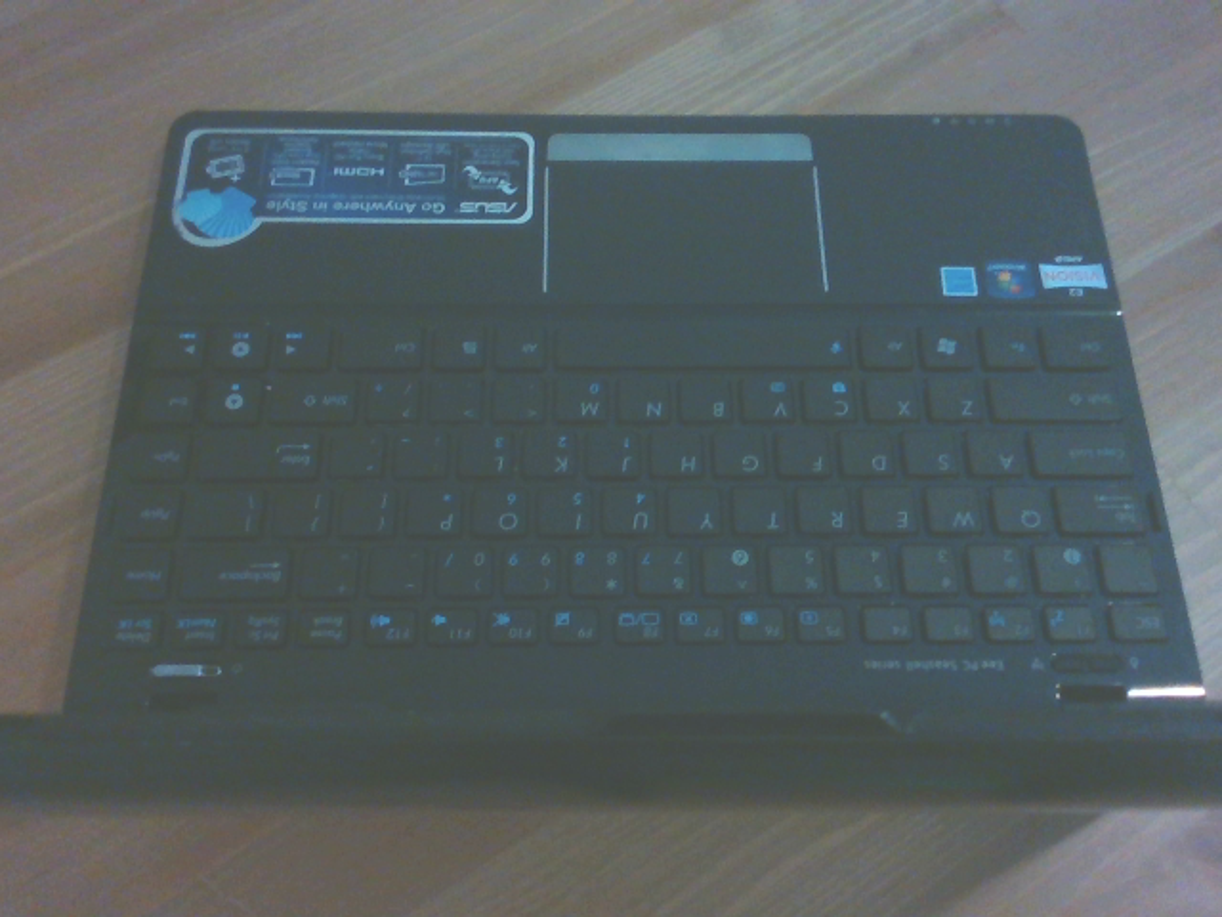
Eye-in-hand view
Query: is the touchpad at (684, 214) over 200 millimeters wide
True or false?
Result: false
Query: Length of the keyboard at (631, 505)?
Result: Physically, the keyboard at (631, 505) is about 296 millimeters in length.
Query: So how far away from us is the touchpad at (684, 214) in this picture?
Result: From the lens, the touchpad at (684, 214) is about 367 millimeters away.
Query: Could you tell me how far apart the keyboard at (631, 505) and the long sticker at (354, 186) really are?
Result: A straight line from the keyboard at (631, 505) to the long sticker at (354, 186) would be 137 millimeters long.
